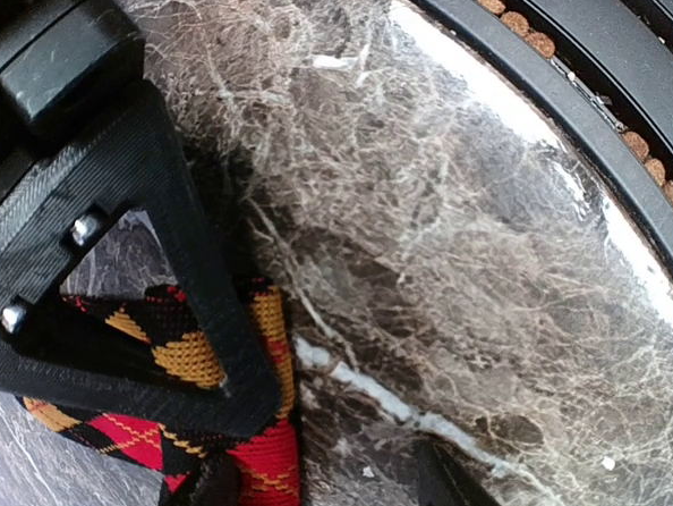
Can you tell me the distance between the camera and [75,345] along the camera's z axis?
0.07 meters

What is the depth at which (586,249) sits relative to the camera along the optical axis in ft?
0.26

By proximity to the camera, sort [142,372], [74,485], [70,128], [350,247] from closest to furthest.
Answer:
1. [70,128]
2. [142,372]
3. [350,247]
4. [74,485]

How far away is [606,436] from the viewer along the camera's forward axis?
0.08 metres

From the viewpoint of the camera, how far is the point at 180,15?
0.10m

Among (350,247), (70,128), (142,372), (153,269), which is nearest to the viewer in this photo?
(70,128)

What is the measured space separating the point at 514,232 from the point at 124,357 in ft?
0.31

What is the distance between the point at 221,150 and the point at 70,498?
24.0 cm

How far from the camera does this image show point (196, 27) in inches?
4.07

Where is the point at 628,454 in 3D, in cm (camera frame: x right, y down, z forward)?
(8.2, 5.5, 7.7)

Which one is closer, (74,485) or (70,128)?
(70,128)

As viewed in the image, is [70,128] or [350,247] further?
[350,247]

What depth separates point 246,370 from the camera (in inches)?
3.32

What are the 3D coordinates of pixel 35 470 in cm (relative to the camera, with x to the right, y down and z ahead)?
(-21.2, 15.4, 18.7)

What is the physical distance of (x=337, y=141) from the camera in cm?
9.4

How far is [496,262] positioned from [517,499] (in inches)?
2.76

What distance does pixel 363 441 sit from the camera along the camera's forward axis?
102 millimetres

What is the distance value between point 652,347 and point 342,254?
85 millimetres

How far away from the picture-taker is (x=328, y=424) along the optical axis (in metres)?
0.10

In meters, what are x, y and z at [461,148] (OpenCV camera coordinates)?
(0.029, -0.024, 0.085)

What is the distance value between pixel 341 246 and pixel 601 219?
2.53 inches

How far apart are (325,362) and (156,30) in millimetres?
121

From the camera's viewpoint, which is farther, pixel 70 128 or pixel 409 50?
pixel 409 50
